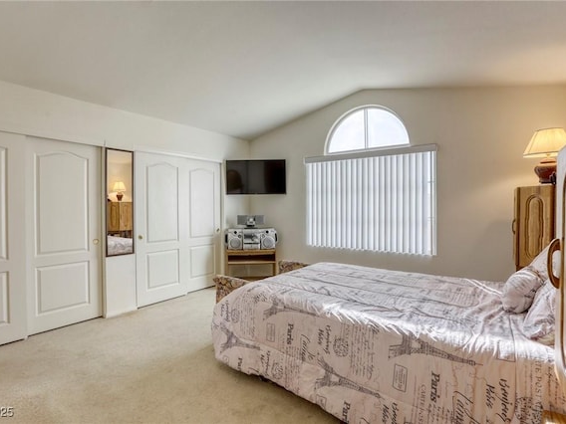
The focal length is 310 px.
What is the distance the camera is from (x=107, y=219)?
11.4 ft

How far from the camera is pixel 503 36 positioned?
91.2 inches

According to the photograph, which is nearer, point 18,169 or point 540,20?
point 540,20

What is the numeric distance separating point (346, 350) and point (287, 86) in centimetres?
288

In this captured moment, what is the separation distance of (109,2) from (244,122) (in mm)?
2573

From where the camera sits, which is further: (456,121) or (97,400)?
(456,121)

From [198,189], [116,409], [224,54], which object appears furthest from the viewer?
[198,189]

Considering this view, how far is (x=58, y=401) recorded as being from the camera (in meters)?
1.95

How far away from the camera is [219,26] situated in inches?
93.9

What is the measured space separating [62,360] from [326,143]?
3835 millimetres

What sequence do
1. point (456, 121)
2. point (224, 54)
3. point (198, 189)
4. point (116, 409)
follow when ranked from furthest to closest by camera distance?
point (198, 189), point (456, 121), point (224, 54), point (116, 409)

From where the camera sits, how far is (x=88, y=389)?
208 centimetres

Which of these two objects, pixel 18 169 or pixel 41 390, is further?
pixel 18 169

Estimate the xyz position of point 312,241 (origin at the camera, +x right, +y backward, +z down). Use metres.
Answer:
(0.44, -4.66, 0.44)

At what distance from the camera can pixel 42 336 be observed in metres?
2.91

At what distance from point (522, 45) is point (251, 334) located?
2.99 metres

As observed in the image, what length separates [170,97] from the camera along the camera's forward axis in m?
3.45

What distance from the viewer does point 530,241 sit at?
2595 millimetres

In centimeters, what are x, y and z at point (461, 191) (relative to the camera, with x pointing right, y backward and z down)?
(201, -353, -23)

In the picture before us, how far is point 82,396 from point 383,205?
3573 millimetres

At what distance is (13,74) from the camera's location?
2.61 metres

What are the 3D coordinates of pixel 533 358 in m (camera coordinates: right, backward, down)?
(1.07, -1.35, 0.63)

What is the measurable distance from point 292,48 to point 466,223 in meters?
2.65
